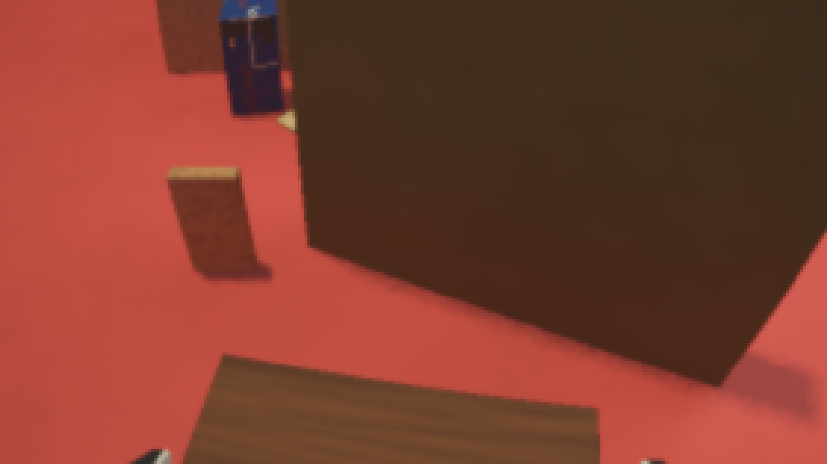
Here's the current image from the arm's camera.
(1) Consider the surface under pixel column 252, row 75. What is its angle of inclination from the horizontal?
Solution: 90 degrees
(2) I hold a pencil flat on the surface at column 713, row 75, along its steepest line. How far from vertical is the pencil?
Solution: 0 degrees
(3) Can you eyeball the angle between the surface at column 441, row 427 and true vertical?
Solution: 90 degrees
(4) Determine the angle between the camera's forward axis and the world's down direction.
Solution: 46 degrees
